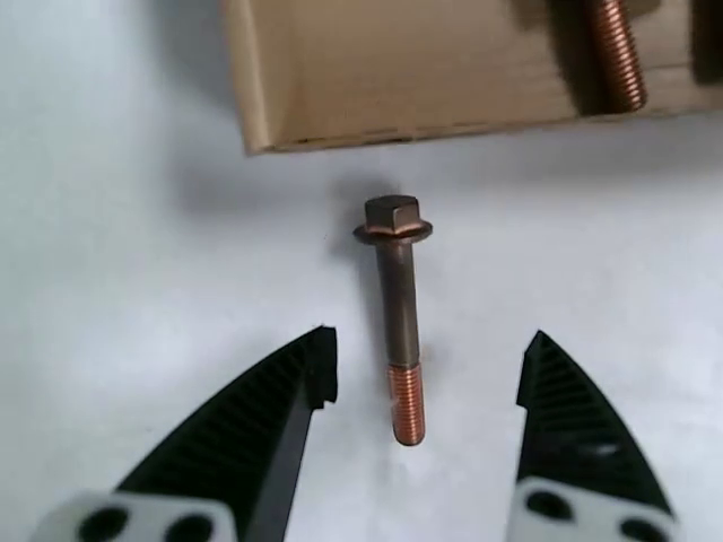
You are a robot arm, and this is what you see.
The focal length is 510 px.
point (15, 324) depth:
15.1 cm
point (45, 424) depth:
15.9 cm
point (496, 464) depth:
16.1 cm
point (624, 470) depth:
8.4 cm
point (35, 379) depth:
15.5 cm
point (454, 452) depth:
16.0 cm
